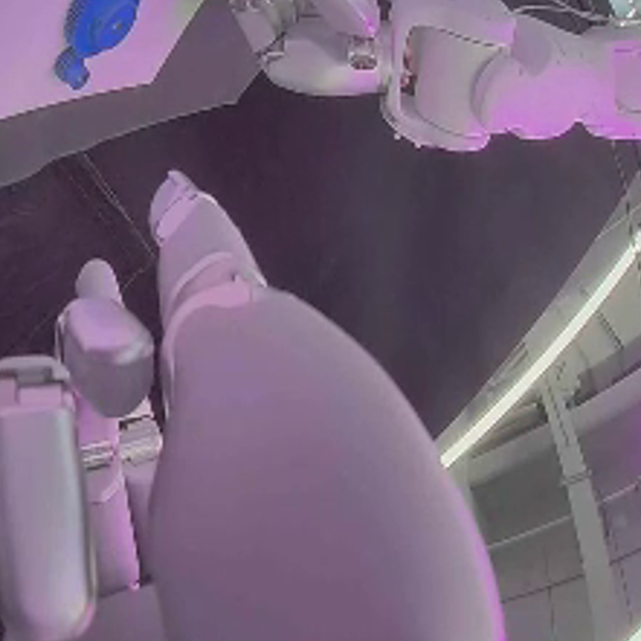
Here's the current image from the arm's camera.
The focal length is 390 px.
- camera range to pixel (506, 584): 229 centimetres
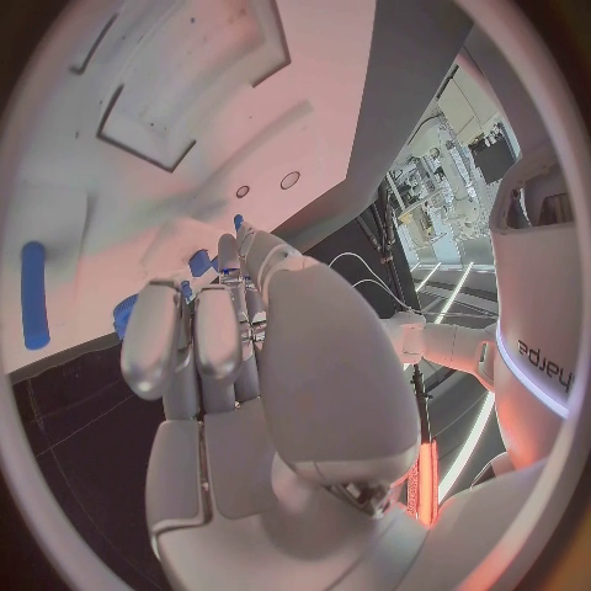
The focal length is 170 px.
- camera range to pixel (200, 245): 16 centimetres
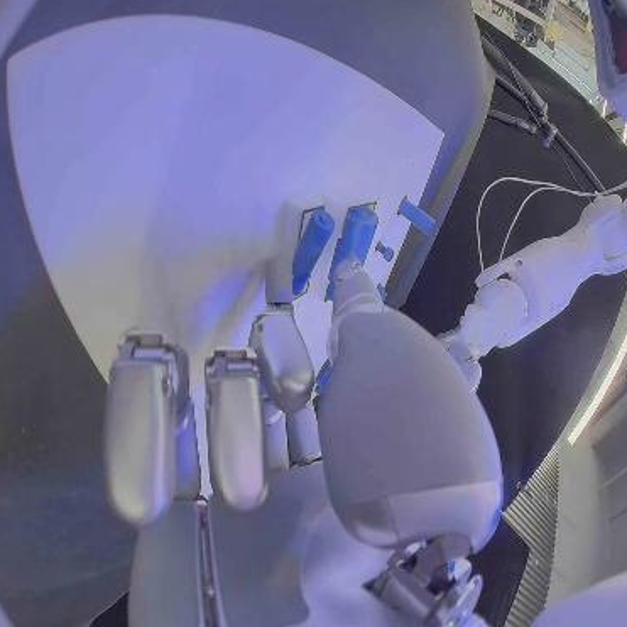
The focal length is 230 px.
- camera range to pixel (465, 269): 64 centimetres
